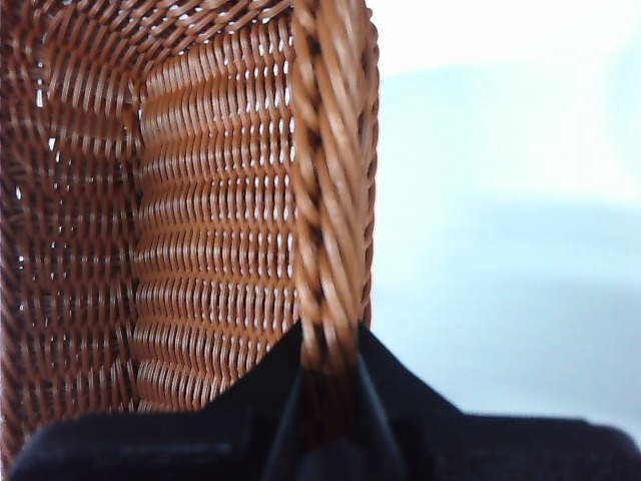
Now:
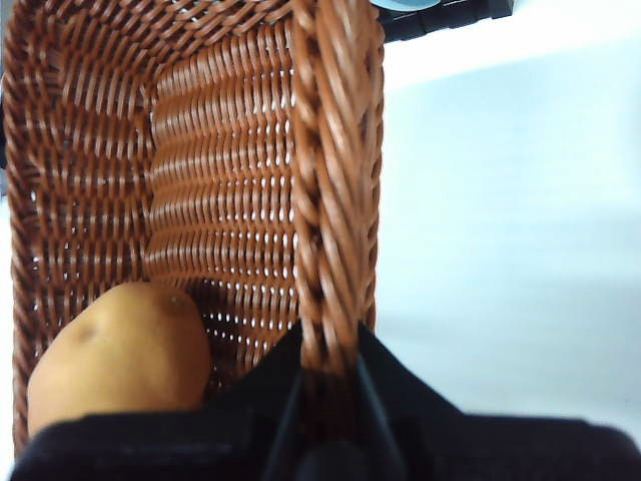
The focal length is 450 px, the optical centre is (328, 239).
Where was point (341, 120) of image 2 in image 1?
moved
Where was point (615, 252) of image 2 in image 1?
[580, 211]
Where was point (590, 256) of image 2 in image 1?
[555, 213]
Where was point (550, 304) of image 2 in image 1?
[513, 258]
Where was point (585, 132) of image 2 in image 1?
[561, 92]
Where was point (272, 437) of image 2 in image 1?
on the gripper
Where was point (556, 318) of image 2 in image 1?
[518, 271]
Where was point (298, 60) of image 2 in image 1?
moved
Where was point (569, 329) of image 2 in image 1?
[530, 282]
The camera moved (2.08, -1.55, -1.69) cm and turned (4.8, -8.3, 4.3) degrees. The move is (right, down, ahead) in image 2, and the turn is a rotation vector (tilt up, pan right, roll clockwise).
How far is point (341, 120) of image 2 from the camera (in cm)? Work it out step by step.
In image 1: it moved, so can't triangulate
Depth ≈ 10.3 cm
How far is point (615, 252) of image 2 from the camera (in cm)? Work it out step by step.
In image 1: (580, 211)
Lens distortion: small
Without the rotation = (580, 211) rotated by (-4.8, 8.3, -4.3) degrees = (671, 225)
Parallax in x = 671 - 615 = 56 px
Pixels from centre = 671 - 328 = 343 px
Depth = (focal length * move right - pixels from centre * move ahead) / parallax = (450 * 2.08 - 343 * (-1.69)) / 56 = (936 - (-579.67)) / 56 = 1515.67 / 56 = 27.1 cm
